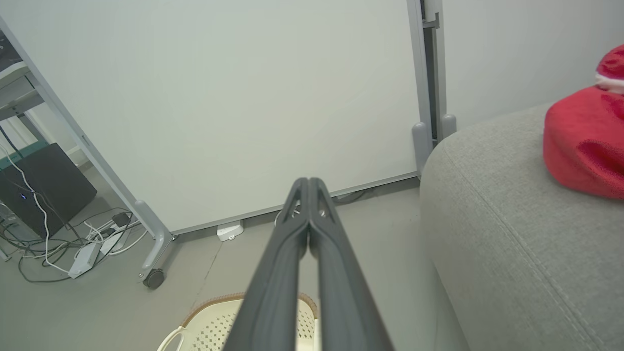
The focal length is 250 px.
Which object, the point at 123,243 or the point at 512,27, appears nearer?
the point at 512,27

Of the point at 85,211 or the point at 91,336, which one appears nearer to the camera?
the point at 91,336

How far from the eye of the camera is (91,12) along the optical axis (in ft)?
1.803

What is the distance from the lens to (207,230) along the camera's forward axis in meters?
1.011

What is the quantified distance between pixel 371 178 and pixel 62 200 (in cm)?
203.1

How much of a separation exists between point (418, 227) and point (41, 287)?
1614mm

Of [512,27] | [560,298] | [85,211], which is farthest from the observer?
[85,211]

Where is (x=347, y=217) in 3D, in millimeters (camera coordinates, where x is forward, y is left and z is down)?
(825, -115, 139)

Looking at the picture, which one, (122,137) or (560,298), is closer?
(560,298)

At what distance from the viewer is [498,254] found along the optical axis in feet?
0.810

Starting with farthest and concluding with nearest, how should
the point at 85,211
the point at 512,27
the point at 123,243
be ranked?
1. the point at 85,211
2. the point at 123,243
3. the point at 512,27

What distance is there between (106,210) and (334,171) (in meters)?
1.658

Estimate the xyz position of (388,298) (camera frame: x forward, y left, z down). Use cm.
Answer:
(56.6, -17.6, 28.3)

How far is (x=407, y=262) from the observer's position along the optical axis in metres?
0.626

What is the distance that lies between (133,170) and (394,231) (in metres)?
0.846

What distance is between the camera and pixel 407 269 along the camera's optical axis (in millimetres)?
611

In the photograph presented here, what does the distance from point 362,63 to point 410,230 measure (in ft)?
1.549

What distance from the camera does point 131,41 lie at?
58.5cm

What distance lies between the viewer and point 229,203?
0.857 m

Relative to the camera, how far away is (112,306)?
2.657 ft

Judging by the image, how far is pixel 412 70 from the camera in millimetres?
620

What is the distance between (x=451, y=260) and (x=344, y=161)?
17.93 inches

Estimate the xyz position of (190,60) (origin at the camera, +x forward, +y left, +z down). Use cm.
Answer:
(61.0, 30.9, -29.1)
